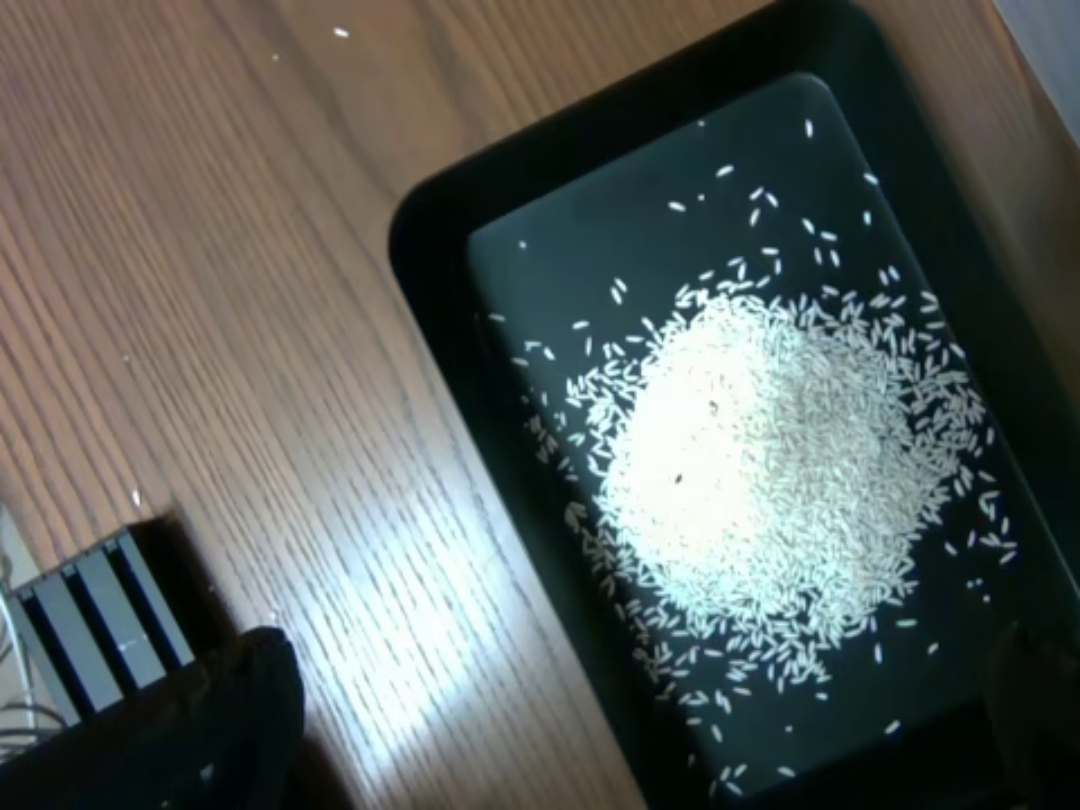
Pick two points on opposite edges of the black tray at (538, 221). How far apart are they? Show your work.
Actual size ≈ 19.8 cm
Edge pixels: (539, 573), (1029, 332)
Size in the image = sqrt((1029 - 539)^2 + (573 - 332)^2) = 546 px
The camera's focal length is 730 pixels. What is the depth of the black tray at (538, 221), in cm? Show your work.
Depth = focal length * actual size / size in the image = 730 * 19.8 / 546 = 26.5 cm
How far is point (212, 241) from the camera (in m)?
0.299
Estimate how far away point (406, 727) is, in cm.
29.3
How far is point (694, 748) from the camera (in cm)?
28.5
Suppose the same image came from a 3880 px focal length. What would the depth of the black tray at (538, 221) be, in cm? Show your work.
Depth = focal length * actual size / size in the image = 3880 * 19.8 / 546 = 140.7 cm
